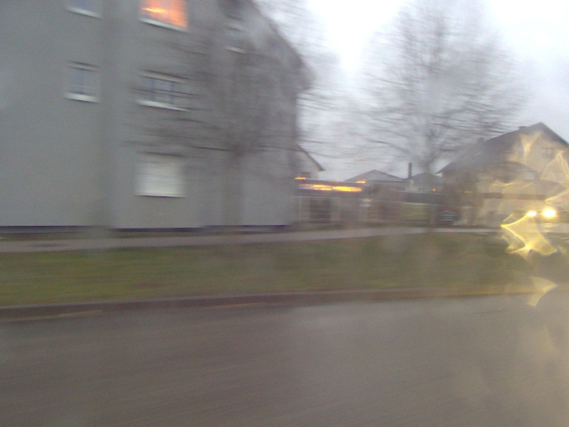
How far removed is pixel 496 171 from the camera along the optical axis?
1212cm

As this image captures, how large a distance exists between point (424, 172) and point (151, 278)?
965 centimetres

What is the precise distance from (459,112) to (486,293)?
640cm

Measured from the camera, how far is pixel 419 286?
7.58 metres

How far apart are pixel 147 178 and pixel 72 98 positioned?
132 inches

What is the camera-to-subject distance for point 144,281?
736cm

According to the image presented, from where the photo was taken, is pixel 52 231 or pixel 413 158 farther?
pixel 52 231

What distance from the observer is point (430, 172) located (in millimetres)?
13762

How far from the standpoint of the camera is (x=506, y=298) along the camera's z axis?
7.02m

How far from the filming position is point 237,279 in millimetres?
7703

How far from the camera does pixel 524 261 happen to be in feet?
34.0

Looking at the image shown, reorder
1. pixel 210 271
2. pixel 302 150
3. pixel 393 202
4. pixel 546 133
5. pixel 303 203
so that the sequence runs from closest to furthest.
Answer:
pixel 210 271
pixel 302 150
pixel 303 203
pixel 393 202
pixel 546 133

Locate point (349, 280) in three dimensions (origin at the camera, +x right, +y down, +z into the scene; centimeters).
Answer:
(123, 120, 796)

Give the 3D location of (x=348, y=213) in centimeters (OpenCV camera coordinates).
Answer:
(291, 0, 1911)

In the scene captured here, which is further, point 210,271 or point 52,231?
point 52,231

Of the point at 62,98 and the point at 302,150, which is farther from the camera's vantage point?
the point at 62,98

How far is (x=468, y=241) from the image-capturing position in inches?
532

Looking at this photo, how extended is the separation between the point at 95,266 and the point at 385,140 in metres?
9.38

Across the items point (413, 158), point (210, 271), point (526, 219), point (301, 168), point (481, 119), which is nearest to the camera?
point (210, 271)

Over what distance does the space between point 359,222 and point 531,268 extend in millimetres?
9760

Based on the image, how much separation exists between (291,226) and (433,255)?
26.9 feet

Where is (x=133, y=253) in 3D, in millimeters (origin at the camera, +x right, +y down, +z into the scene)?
(-3501, 893, 9841)

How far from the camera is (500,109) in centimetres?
1165
